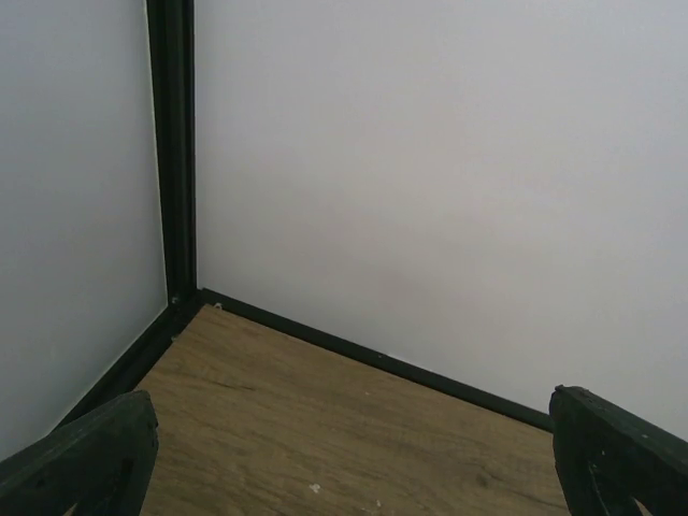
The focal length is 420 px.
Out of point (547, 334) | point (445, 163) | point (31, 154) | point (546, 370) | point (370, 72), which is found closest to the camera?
point (31, 154)

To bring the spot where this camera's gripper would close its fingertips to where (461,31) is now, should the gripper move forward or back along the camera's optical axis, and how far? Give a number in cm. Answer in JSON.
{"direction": "forward", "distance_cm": 23.2}

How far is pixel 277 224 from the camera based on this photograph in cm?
48.8

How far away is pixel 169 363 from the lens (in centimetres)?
47.1

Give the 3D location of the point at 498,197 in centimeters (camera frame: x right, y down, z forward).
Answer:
(14.1, -6.1, 39.6)

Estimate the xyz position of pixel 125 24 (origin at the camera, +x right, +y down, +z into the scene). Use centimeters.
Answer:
(-18.3, -19.5, 34.1)

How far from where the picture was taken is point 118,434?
0.263ft

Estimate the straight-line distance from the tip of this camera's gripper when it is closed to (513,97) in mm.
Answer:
330

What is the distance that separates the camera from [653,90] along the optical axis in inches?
12.39

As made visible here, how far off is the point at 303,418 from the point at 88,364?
237 mm

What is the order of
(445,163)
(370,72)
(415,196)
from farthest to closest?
(415,196)
(445,163)
(370,72)

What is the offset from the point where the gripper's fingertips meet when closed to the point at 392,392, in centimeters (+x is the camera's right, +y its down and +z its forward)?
(5.3, 12.3, 41.2)

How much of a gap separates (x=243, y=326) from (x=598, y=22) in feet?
1.54

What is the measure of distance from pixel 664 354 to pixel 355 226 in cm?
35.9

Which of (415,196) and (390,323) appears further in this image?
(390,323)

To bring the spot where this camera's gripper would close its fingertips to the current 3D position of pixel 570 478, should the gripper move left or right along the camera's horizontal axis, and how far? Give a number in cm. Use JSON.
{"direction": "right", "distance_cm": 4.6}

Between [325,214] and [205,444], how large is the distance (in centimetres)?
26.3

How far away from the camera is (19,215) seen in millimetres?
308

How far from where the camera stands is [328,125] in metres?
0.40

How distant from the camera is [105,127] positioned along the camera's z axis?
36.0cm

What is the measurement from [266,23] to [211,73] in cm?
7.8

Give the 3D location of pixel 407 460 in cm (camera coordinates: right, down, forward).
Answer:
(6.3, 21.1, 44.4)

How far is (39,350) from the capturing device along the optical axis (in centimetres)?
37.2

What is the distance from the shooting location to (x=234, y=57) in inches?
15.32

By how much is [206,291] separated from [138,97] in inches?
10.73

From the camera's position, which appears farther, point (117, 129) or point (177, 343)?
point (177, 343)

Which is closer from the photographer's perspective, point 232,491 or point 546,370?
point 232,491
